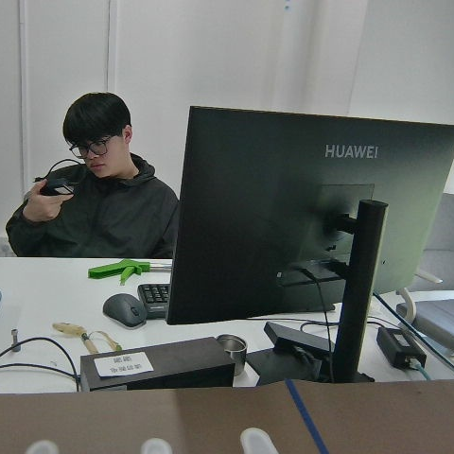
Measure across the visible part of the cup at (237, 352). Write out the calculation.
Real size ≈ 6.0 cm
Edges: (228, 334), (244, 366)
Size in the image = √((244 - 228)² + (366 - 334)²) = 36 px
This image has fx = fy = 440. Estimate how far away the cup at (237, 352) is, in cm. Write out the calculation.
Distance = focal length × real size / size in the image = 440 × 6.0 / 36 = 73.3 cm
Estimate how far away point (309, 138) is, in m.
0.612
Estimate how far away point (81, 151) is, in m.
1.312
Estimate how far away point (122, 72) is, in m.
2.227
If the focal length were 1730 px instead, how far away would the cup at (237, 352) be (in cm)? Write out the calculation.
Distance = focal length × real size / size in the image = 1730 × 6.0 / 36 = 288.3 cm
